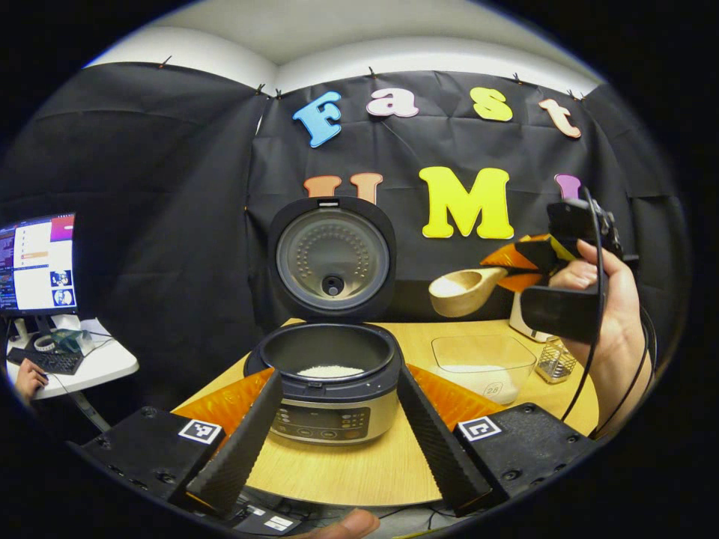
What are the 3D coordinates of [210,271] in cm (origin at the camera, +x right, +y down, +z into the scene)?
(-57.8, 0.7, 79.2)

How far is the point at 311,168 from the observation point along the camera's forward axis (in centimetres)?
87.1

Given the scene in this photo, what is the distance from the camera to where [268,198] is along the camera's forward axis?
34.62 inches

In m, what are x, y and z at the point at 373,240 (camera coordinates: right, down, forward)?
(0.022, -0.051, 0.367)

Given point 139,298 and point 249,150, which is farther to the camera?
point 249,150

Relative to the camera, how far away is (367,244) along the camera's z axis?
373 millimetres

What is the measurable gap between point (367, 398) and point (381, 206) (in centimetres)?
74.1

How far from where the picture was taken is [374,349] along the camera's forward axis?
0.345m

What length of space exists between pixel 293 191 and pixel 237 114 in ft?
1.837

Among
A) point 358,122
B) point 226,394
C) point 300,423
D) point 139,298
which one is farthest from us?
point 358,122

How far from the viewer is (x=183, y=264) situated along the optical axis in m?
0.696

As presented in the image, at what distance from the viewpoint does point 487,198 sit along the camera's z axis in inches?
27.73

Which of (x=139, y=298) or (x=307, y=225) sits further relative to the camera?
(x=139, y=298)

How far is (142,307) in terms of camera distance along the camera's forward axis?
557 millimetres

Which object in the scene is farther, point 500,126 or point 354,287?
point 500,126

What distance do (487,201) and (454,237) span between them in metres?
0.193

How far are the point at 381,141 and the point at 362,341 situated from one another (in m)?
0.822

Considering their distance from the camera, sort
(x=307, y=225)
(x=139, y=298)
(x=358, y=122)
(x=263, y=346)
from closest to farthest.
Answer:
(x=263, y=346)
(x=307, y=225)
(x=139, y=298)
(x=358, y=122)

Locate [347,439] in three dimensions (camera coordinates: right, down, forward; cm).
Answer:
(-1.0, 22.6, 21.0)

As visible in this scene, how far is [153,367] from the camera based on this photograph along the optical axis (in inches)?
22.27

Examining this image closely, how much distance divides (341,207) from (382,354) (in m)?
0.250

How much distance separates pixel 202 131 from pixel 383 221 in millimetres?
910

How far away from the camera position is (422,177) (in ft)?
2.518
